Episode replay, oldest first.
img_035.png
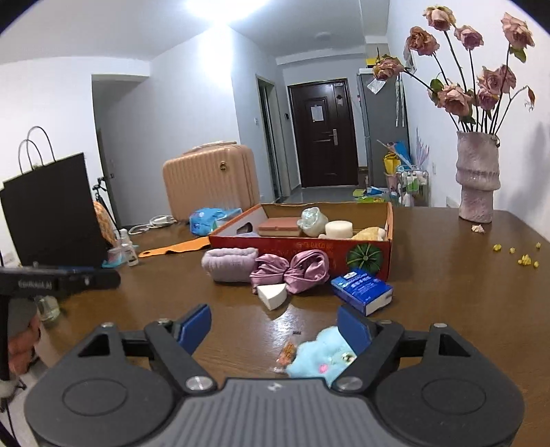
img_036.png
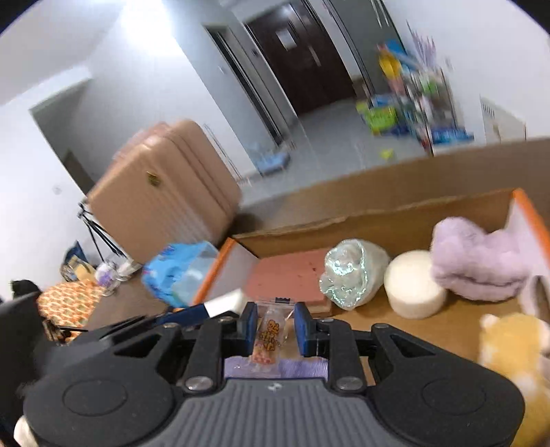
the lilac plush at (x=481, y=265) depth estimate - 151 mm
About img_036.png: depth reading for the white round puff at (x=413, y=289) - 193 mm
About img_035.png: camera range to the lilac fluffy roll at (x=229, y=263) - 412 mm
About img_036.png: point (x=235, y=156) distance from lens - 2669 mm
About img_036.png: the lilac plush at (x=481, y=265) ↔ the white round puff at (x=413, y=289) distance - 64 mm
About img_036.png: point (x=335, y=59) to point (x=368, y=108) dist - 1774 mm
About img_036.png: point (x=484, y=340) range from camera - 126 mm
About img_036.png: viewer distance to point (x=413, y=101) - 1500 mm
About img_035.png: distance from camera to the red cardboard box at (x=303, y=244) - 396 mm
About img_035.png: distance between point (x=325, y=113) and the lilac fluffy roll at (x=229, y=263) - 4745 mm
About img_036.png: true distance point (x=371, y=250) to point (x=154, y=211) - 372 mm
